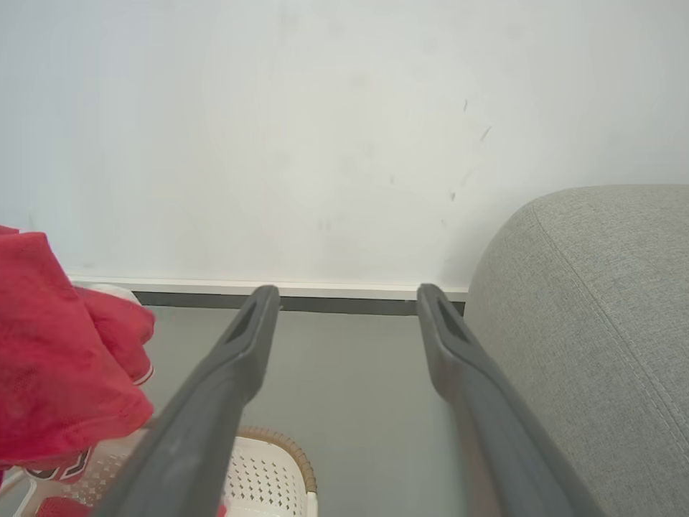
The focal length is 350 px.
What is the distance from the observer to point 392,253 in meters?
0.577

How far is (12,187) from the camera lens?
23.39 inches

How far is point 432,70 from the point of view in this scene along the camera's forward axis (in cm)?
43.0

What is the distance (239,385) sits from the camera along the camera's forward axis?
0.260 feet

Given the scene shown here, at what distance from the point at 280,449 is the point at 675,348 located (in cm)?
33.4

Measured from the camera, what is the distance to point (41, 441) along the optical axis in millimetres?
196

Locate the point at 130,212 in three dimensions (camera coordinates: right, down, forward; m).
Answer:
(-0.357, -0.076, 0.595)

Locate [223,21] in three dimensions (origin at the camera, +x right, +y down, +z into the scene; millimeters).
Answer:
(-144, -283, 431)

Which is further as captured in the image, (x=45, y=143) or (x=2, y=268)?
(x=45, y=143)

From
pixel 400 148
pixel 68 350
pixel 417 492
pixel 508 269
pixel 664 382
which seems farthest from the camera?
pixel 400 148

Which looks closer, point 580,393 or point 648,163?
point 580,393

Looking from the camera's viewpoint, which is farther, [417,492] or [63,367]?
[417,492]

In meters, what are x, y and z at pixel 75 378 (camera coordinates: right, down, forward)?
(-0.164, 0.073, 0.207)

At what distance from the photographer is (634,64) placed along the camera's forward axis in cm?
39.5

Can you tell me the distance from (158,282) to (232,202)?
0.243 meters

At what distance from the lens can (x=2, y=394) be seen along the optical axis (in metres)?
0.187

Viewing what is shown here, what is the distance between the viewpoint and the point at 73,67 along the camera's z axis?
1.572 ft

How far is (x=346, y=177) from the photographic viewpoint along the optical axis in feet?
1.692

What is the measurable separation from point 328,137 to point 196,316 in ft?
1.418

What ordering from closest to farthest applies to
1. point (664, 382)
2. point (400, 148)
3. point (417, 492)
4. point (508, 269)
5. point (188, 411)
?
point (188, 411) → point (664, 382) → point (508, 269) → point (417, 492) → point (400, 148)

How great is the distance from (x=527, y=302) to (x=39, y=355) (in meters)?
0.355

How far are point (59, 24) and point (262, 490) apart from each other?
0.633m

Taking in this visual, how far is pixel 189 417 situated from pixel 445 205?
50.3cm
